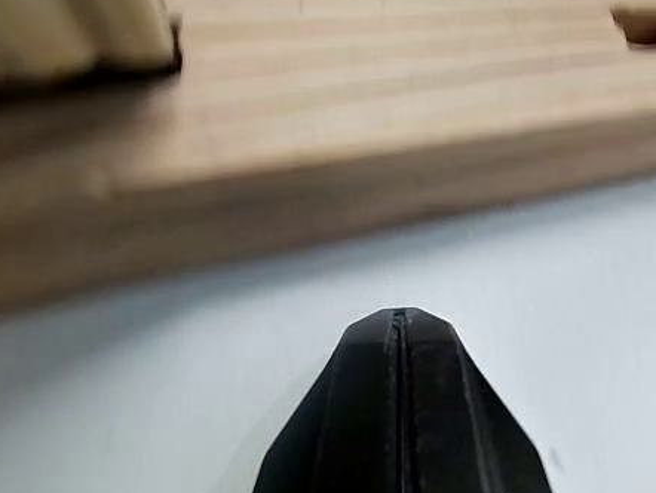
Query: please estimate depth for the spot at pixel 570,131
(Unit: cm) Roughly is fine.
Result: 10 cm.
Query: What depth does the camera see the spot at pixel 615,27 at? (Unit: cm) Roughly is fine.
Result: 12 cm.
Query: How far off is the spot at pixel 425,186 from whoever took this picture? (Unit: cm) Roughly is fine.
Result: 10 cm.
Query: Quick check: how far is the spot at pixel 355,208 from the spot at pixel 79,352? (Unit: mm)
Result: 62 mm.
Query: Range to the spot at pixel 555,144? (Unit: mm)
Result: 105 mm.
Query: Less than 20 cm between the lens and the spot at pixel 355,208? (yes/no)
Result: Yes.
